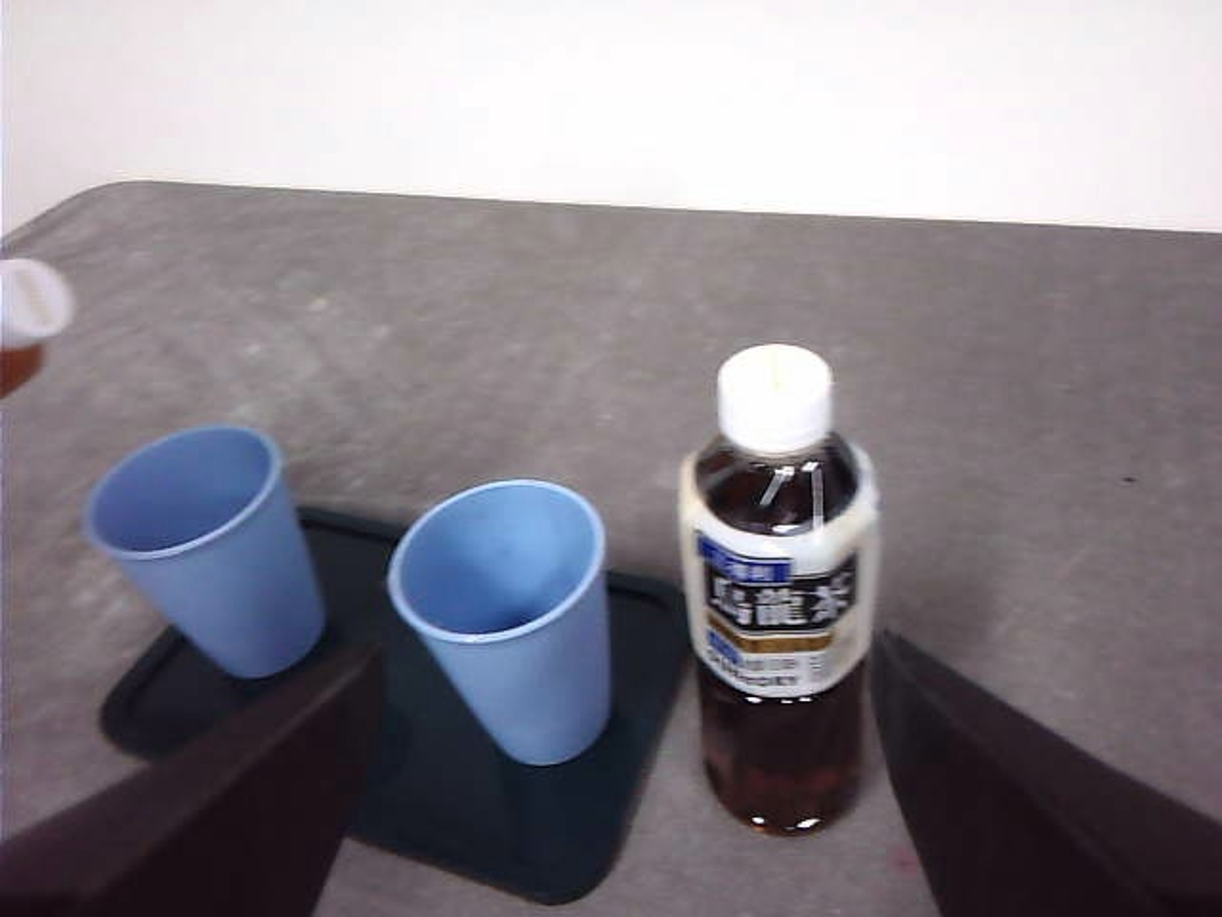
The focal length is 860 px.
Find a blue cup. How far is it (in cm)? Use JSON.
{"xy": [193, 514], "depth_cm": 38.5}
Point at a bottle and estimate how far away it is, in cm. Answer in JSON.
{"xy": [778, 497], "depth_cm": 22.3}
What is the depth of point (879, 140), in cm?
59.0
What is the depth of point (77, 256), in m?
0.726
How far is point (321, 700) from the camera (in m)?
0.100
